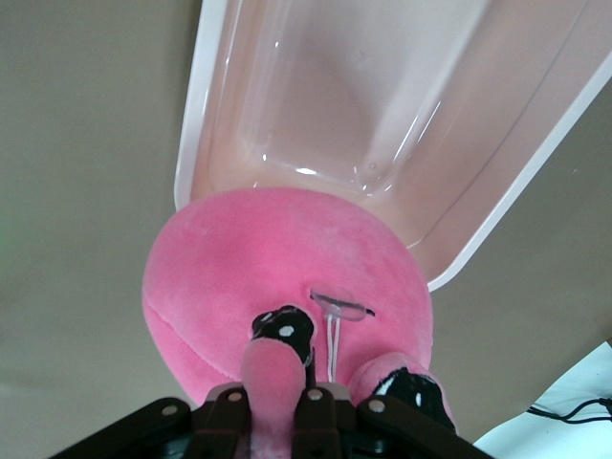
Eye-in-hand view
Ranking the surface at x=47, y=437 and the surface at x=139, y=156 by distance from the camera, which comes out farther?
The surface at x=47, y=437
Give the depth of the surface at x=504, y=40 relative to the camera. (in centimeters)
31.3 cm
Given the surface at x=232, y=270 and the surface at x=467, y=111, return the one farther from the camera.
The surface at x=467, y=111
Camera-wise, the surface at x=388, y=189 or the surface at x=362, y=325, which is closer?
The surface at x=362, y=325
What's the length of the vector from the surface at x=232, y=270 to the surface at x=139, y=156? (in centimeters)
26.0 cm
